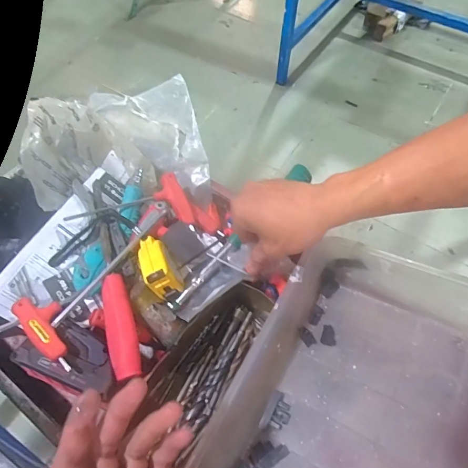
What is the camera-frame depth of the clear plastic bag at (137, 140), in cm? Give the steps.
Opposite edges: (19, 152), (206, 152)
Actual size across the view ≈ 24.8 cm
Size in the image = 206 - 19 = 187 px
Focal length ≈ 380 px
Distance from the camera = focal length · actual size / size in the image = 380 · 24.8 / 187 = 50.4 cm
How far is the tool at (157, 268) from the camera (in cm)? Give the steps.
Opposite edges: (141, 240), (171, 293)
Actual size across the view ≈ 7.2 cm
Size in the image = √((171 - 141)² + (293 - 240)²) = 61 px
Distance from the camera = focal length · actual size / size in the image = 380 · 7.2 / 61 = 44.9 cm
